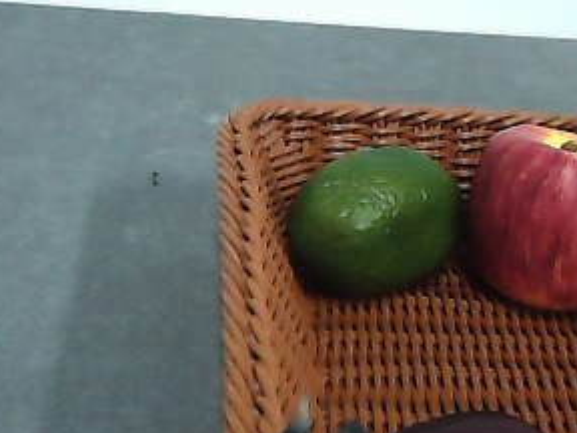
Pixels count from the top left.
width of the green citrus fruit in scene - 0.070 m
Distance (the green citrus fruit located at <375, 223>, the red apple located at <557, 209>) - 0.068 m
